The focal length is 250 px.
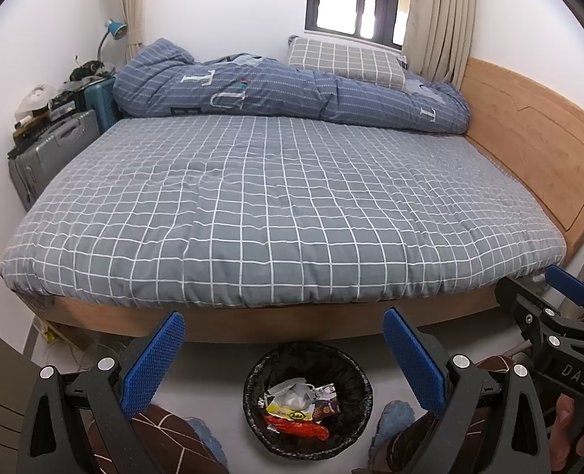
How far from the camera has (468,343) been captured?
2.619 feet

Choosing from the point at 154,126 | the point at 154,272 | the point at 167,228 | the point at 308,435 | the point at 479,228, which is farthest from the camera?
the point at 154,126

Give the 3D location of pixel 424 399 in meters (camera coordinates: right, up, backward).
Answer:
(0.049, -0.058, -0.066)

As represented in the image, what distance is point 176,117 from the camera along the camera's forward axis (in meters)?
0.94

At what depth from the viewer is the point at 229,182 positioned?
0.53m

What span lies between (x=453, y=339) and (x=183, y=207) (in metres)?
1.09

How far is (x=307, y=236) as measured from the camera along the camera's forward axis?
419 mm

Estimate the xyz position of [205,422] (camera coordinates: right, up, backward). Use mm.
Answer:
(-258, -561, -560)

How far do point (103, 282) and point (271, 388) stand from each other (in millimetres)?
477

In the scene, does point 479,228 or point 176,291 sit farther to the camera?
point 479,228

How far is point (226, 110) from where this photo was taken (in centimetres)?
95.8

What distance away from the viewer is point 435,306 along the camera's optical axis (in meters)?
0.52

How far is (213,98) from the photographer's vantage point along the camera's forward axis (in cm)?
90.8

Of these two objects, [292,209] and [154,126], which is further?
[154,126]

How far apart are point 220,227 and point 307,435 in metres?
0.53

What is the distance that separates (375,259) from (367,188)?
0.773ft

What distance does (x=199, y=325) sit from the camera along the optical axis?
458 mm

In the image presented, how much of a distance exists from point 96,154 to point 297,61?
99.7cm

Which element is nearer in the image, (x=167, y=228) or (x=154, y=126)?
(x=167, y=228)

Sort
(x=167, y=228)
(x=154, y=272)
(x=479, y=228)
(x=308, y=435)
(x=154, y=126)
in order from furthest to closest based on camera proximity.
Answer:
(x=154, y=126), (x=479, y=228), (x=308, y=435), (x=167, y=228), (x=154, y=272)

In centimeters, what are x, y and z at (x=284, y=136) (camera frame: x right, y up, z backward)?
(-2.5, 35.2, -81.3)

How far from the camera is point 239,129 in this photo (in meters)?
0.84

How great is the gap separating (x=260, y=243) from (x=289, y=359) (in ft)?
1.08
